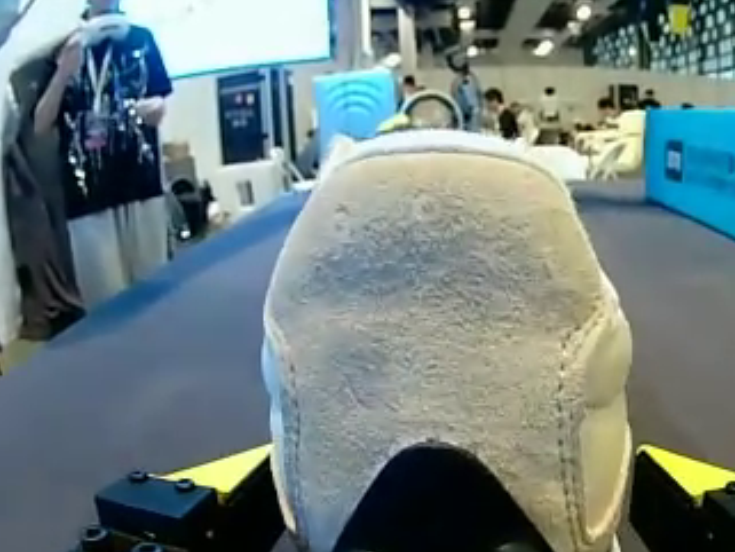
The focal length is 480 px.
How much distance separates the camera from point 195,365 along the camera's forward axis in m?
0.285

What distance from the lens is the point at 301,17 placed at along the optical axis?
1.756 m

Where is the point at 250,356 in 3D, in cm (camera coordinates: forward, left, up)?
(29.0, 7.3, -4.9)

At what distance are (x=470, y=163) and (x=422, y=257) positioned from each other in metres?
0.014

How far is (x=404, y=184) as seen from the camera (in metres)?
0.063

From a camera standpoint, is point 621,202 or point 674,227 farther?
point 621,202

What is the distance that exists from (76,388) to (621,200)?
27.53 inches

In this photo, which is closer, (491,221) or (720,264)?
(491,221)

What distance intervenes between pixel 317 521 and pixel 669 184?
654 millimetres

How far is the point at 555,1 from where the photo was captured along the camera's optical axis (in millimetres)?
5580

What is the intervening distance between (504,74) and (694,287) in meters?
6.242

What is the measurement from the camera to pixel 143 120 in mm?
1488

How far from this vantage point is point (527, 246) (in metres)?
0.061

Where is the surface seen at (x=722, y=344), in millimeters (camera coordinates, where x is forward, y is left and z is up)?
(219, -200, -40)

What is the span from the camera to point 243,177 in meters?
4.755

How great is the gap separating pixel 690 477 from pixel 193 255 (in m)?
0.567

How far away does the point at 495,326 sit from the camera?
0.061 metres

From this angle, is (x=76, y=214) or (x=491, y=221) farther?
(x=76, y=214)

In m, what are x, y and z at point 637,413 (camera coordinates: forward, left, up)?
(0.182, -0.117, -0.062)

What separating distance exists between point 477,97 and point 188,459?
3580mm

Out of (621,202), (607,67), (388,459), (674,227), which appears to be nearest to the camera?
(388,459)

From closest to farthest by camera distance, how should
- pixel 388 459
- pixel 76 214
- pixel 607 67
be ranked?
1. pixel 388 459
2. pixel 76 214
3. pixel 607 67

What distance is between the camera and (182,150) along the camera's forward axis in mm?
3599
